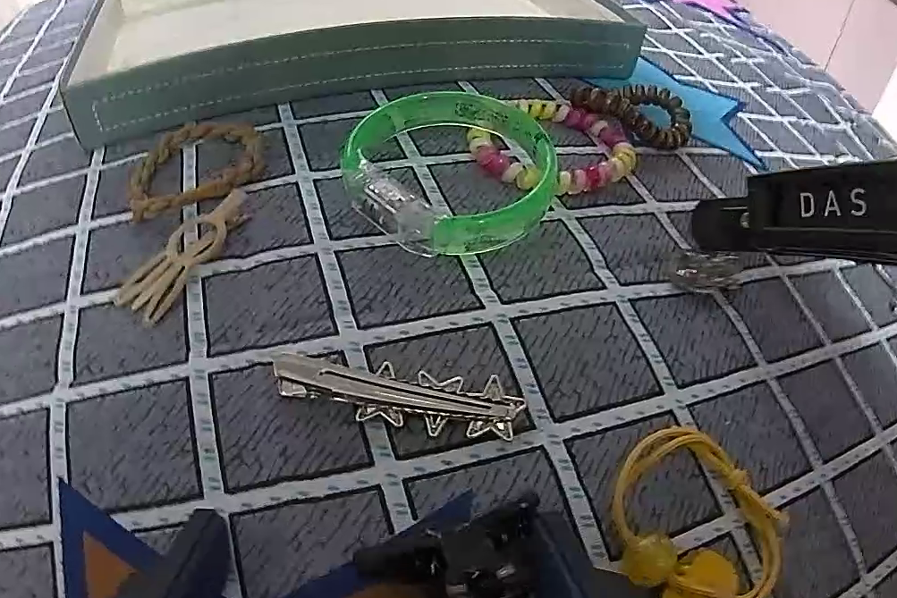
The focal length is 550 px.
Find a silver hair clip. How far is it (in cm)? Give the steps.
Pixel: (383, 397)
Endpoints: (277, 382), (520, 413)
Size in the image = sqrt((520 - 277)**2 + (413 - 382)**2) = 245 px
True size ~ 6.3 cm
Distance = focal length * true size / size in the image = 550 * 6.3 / 245 = 14.1 cm
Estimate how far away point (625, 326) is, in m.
0.157
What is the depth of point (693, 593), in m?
0.107
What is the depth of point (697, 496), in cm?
12.7
